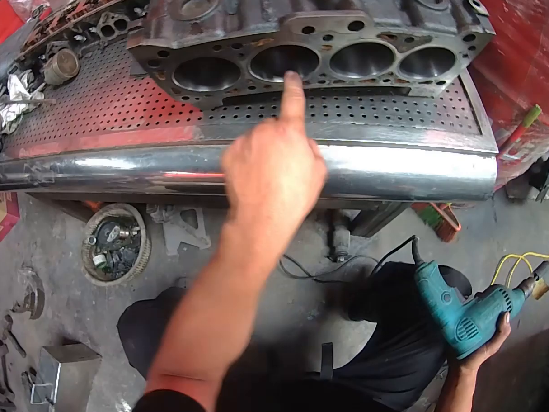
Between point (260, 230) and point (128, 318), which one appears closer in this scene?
point (260, 230)

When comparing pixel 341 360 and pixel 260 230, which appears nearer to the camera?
pixel 260 230

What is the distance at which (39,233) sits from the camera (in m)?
0.990

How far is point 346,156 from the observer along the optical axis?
314mm

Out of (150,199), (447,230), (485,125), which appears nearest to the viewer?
(485,125)

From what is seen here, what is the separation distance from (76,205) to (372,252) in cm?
105.4

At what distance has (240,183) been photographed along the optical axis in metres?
0.234

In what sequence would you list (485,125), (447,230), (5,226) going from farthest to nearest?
(5,226), (447,230), (485,125)

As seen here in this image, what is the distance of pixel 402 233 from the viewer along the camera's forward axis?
2.914 ft

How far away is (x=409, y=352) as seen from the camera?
0.409m

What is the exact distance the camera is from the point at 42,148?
35.3 centimetres

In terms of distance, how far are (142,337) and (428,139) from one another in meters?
0.495

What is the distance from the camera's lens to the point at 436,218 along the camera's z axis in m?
0.830

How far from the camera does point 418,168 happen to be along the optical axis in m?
0.309

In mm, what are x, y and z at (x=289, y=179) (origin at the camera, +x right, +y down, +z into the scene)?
(12, -21, 223)

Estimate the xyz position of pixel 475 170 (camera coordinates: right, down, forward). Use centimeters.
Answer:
(27.3, -4.4, 30.0)

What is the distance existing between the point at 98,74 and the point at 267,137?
0.444 m

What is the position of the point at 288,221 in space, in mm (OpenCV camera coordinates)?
(11, 13, 230)

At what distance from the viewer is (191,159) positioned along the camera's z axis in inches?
13.25

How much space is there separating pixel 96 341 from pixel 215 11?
1.117m

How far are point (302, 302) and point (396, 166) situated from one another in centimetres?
63.7

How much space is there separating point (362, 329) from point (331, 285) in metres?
0.180
